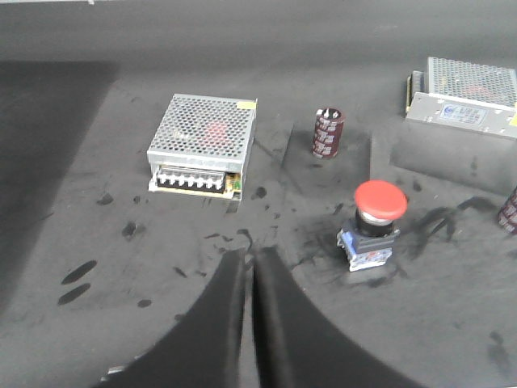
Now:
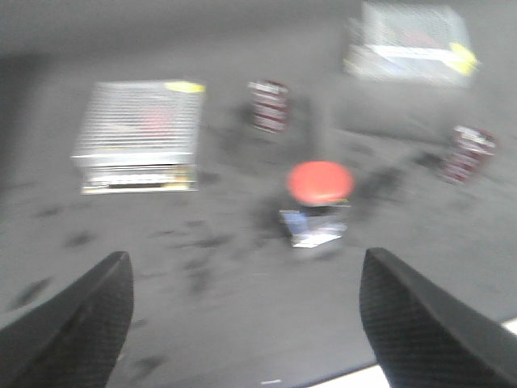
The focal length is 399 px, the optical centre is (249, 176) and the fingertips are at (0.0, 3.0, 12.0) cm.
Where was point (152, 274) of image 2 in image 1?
[193, 273]
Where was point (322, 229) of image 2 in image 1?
[372, 252]
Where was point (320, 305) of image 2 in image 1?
[363, 330]
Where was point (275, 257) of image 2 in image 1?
[319, 275]
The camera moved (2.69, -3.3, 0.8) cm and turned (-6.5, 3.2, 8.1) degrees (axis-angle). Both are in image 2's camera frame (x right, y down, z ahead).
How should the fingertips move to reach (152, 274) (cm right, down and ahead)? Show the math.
Match in image 1: (193, 273)
Lens distortion: small
With the camera's turn undone = (193, 273) rotated by (6.5, -3.2, -8.1) degrees = (183, 235)
Parallax in y = 235 - 274 = -39 px
Pixels from centre = 235 - 176 = 59 px
Depth = (focal length * move down - pixels from centre * move ahead) / parallax = (399 * (-3.3) - 59 * 0.8) / (-39) = (-1316.7 - 47.2) / (-39) = -1363.9 / (-39) = 35.0 cm
Right of the camera = (x - centre x) * depth / focal length = (152 - 249) * 35.0 / 399 = -8.5 cm
Down from the camera = (y - centre y) * depth / focal length = (274 - 176) * 35.0 / 399 = 8.6 cm
From the fingertips = (right, down, depth) - fingertips = (-8.5, 8.6, 35.0) - (0.0, 3.0, 12.0) = (-8.5, 5.6, 23.0) cm
Would closing now pinch that exact spot? no
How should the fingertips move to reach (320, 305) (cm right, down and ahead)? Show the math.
Match in image 1: (363, 330)
Lens distortion: small
With the camera's turn undone = (363, 330) rotated by (6.5, -3.2, -8.1) degrees = (352, 263)
Parallax in y = 263 - 305 = -42 px
Pixels from centre = 263 - 176 = 87 px
Depth = (focal length * move down - pixels from centre * move ahead) / parallax = (399 * (-3.3) - 87 * 0.8) / (-42) = (-1316.7 - 69.6) / (-42) = -1386.3 / (-42) = 33.0 cm
Right of the camera = (x - centre x) * depth / focal length = (320 - 249) * 33.0 / 399 = 5.9 cm
Down from the camera = (y - centre y) * depth / focal length = (305 - 176) * 33.0 / 399 = 10.7 cm
From the fingertips = (right, down, depth) - fingertips = (5.9, 10.7, 33.0) - (0.0, 3.0, 12.0) = (5.9, 7.7, 21.0) cm
Would closing now pinch that exact spot? no
